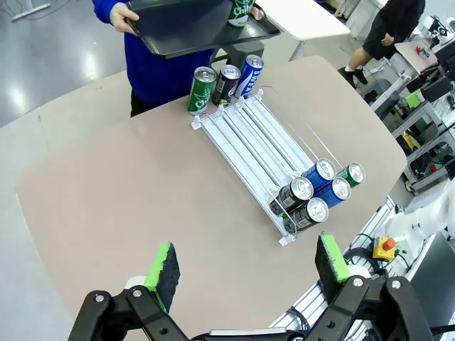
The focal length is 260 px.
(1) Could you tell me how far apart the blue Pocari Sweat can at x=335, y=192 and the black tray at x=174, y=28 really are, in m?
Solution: 0.540 m
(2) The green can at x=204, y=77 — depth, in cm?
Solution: 56.2 cm
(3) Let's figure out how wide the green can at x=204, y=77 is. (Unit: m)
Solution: 0.046 m
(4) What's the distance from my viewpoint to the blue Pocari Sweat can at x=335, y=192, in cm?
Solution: 51.0 cm
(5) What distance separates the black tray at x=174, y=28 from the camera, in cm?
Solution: 55.9 cm
